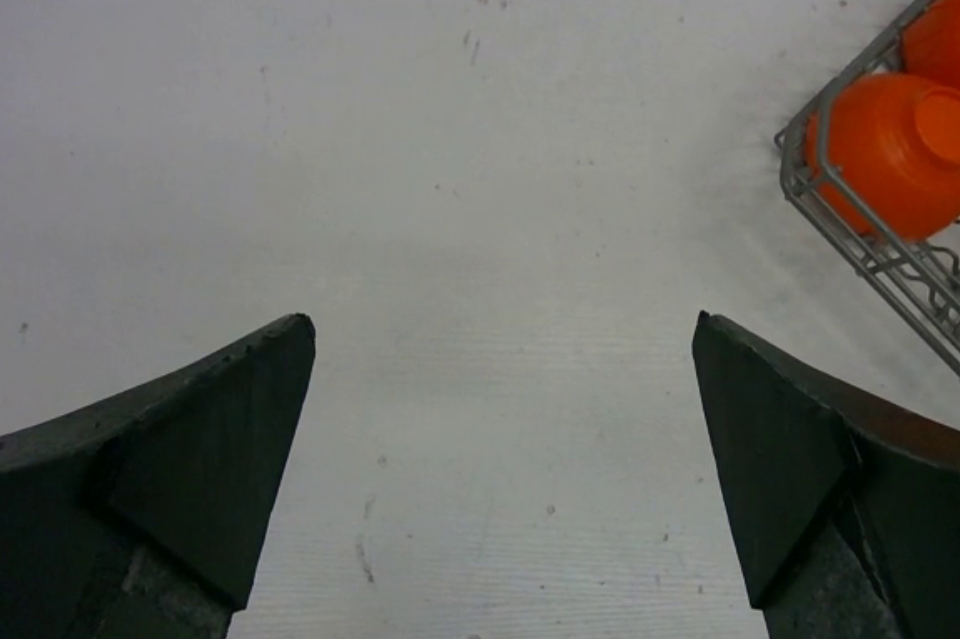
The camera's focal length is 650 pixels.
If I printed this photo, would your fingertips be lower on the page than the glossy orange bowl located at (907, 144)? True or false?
True

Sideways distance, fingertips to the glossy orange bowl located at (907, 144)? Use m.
0.226 m right

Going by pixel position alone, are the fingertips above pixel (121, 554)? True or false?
True

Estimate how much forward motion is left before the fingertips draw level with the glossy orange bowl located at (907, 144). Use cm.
About 21.2 cm

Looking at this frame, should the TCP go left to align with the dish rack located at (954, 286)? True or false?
False

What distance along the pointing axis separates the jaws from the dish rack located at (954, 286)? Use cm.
About 17.9 cm

